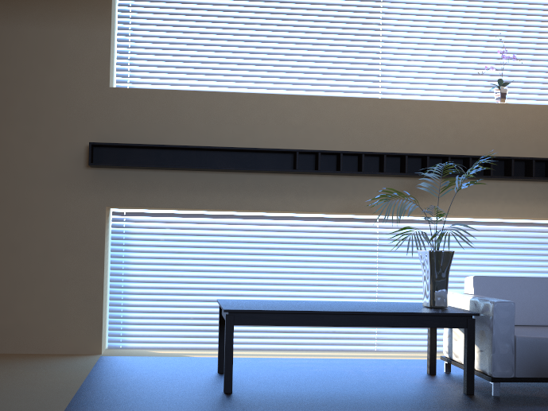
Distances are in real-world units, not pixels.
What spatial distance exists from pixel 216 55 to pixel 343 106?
140 centimetres

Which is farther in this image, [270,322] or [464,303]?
[464,303]

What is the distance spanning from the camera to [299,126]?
690 cm

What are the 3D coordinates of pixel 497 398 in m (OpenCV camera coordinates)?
(1.61, 1.40, 5.17)

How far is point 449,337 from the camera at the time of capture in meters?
6.04

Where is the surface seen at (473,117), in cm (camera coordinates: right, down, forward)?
(198, -88, 714)

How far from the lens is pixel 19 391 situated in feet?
15.9

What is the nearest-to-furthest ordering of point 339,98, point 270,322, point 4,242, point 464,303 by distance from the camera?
point 270,322 → point 464,303 → point 4,242 → point 339,98

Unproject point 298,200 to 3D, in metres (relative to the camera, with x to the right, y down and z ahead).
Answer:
(0.24, -0.05, 6.86)

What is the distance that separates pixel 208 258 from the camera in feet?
23.2

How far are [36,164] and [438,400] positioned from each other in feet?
13.5

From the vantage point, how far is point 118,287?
22.7 ft

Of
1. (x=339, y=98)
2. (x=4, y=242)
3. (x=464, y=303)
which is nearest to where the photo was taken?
(x=464, y=303)

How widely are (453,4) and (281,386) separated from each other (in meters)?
4.52

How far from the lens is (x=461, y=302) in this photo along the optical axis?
5.82 metres

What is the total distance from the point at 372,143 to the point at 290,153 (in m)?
0.83

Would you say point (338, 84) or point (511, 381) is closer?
point (511, 381)

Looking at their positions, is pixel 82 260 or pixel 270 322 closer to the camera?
pixel 270 322

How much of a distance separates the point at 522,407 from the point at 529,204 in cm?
279

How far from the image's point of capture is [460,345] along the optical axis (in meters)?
5.82

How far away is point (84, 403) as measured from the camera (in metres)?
4.57

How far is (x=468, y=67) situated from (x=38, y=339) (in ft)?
16.8

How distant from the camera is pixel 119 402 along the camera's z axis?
182 inches
